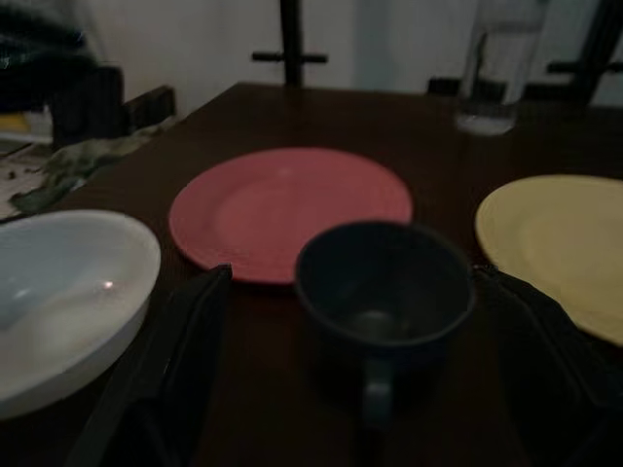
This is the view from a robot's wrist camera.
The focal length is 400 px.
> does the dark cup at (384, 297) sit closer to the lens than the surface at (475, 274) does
No
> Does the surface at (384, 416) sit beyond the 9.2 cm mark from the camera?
Yes
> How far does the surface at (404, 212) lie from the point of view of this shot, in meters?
0.317 m
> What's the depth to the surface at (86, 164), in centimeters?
102.4 cm
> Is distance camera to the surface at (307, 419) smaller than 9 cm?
No
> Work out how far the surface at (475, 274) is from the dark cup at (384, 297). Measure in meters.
0.143 m
